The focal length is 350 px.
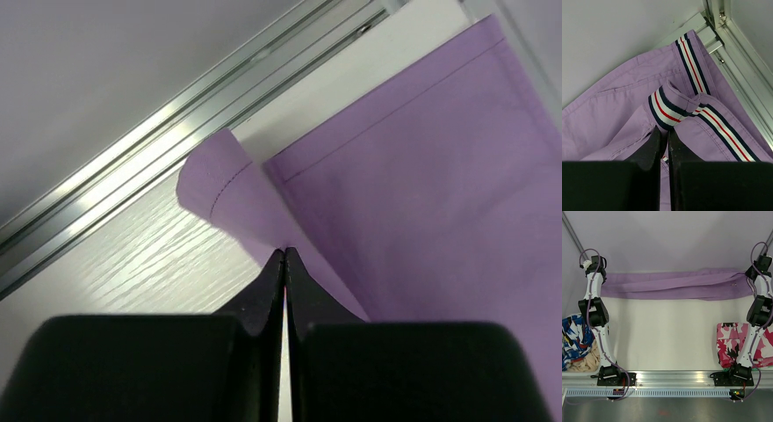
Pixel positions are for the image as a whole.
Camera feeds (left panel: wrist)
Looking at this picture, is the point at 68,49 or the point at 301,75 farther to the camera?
the point at 301,75

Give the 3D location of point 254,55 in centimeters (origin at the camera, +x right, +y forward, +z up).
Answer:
(-2.6, 28.6, 13.1)

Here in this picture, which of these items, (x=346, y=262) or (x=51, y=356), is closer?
(x=51, y=356)

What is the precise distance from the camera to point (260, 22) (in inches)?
10.78

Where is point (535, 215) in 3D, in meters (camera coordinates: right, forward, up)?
(0.179, 0.245, -0.002)

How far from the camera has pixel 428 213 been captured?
245 mm

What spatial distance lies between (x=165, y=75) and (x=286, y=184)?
0.402 ft

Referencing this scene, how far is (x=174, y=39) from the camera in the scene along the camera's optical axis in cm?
22.2

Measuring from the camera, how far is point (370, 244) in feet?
0.809

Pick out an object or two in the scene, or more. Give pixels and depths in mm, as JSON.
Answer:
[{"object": "curled hem", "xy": [215, 180], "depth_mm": 174}, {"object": "metal rail", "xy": [132, 176], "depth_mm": 269}]

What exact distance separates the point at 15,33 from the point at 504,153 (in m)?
0.287

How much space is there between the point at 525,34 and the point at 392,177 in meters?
0.143

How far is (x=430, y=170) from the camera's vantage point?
24.2 cm

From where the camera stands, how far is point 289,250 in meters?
0.137

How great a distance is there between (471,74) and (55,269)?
1.078 feet

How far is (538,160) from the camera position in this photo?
0.791 feet

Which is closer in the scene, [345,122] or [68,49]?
[68,49]

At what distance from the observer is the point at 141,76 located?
0.779 ft
